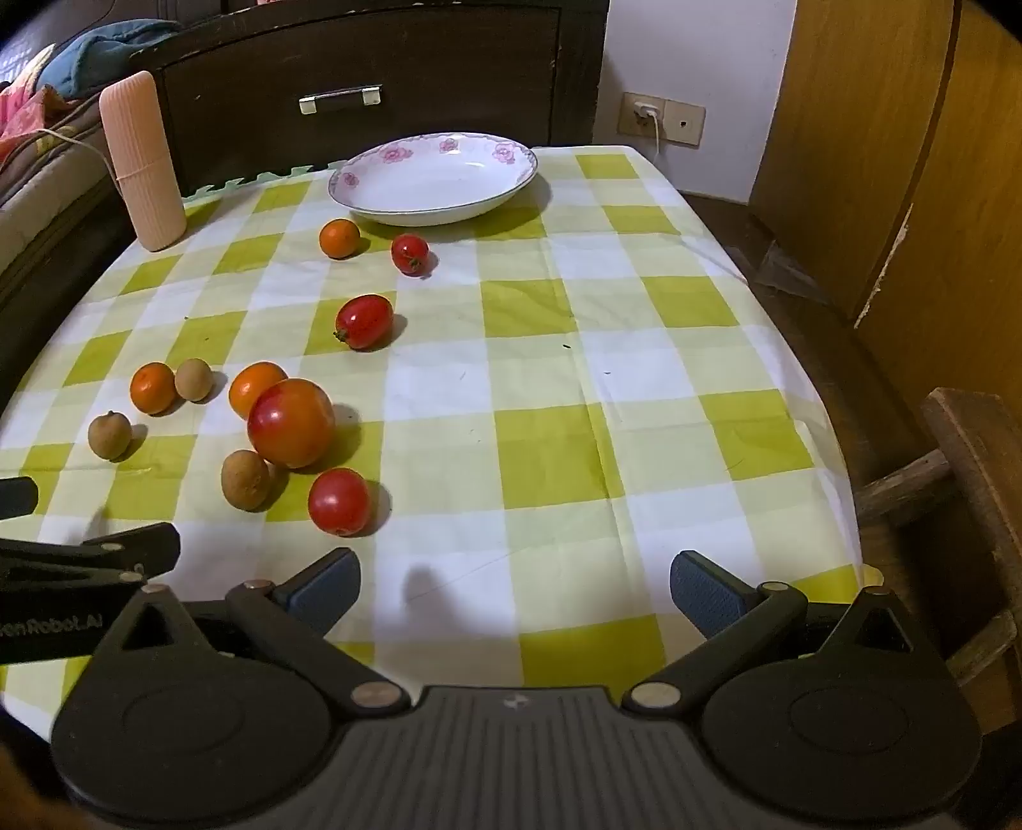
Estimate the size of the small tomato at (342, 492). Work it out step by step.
Real size: about 2.9 cm
Edges: (342, 467), (342, 536)
Apparent size = 536 - 467 = 69 px
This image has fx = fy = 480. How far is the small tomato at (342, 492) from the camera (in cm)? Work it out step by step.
Distance from the camera = focal length * real size / apparent size = 480 * 2.9 / 69 = 20.2 cm
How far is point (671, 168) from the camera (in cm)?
82.3
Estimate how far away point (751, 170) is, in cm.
80.9
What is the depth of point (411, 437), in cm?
23.3
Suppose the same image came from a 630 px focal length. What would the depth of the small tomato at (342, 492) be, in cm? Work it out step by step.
Distance from the camera = focal length * real size / apparent size = 630 * 2.9 / 69 = 26.5 cm
